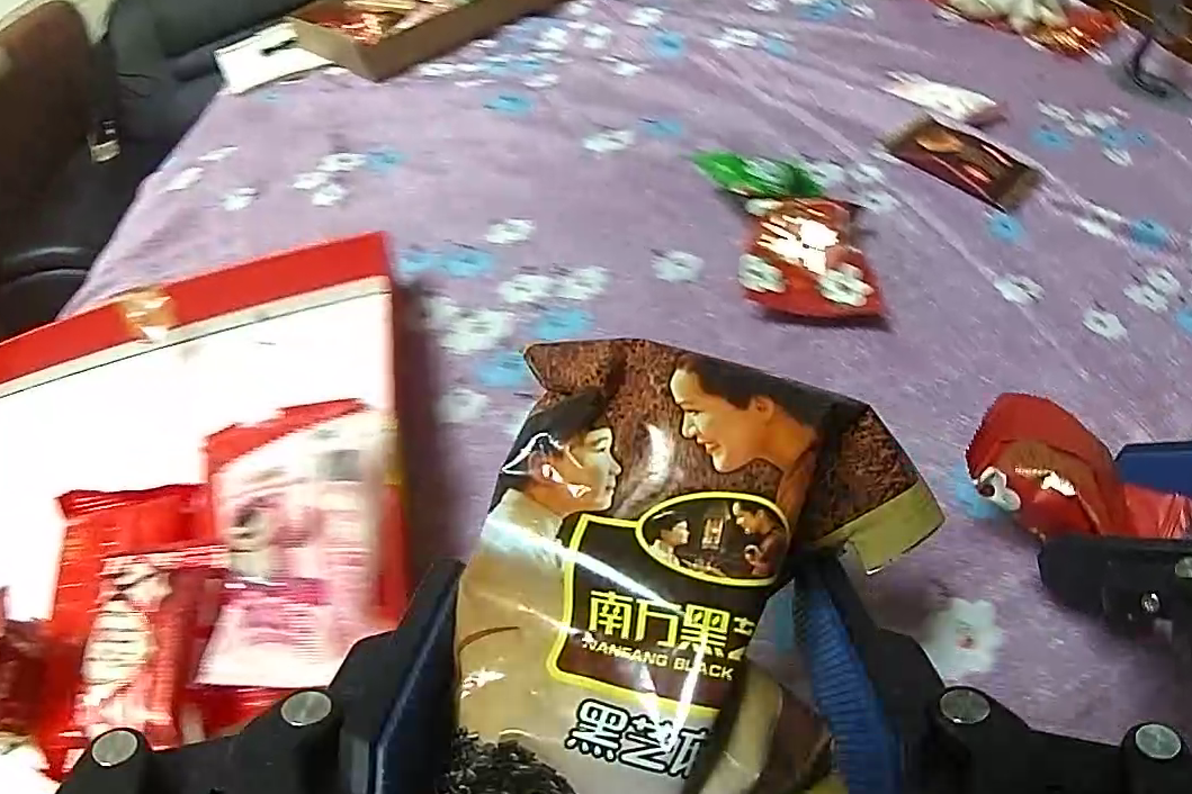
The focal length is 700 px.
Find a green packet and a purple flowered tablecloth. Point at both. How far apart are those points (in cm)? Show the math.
Green packet: pixel (753, 176), depth ≈ 28.1 cm
Purple flowered tablecloth: pixel (556, 140), depth ≈ 36.7 cm
Gap across the image ≈ 10.5 cm
Depth gap = 36.7 - 28.1 = 8.6 cm
Distance = √(gap across the image² + depth gap²) = √(10.5² + 8.6²) = 13.6 cm
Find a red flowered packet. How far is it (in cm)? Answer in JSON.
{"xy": [809, 263], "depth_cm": 25.7}
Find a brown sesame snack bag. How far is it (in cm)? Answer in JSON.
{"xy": [657, 589], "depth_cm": 8.7}
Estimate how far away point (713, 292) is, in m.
0.267
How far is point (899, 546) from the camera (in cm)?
11.6
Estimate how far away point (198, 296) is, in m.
0.261
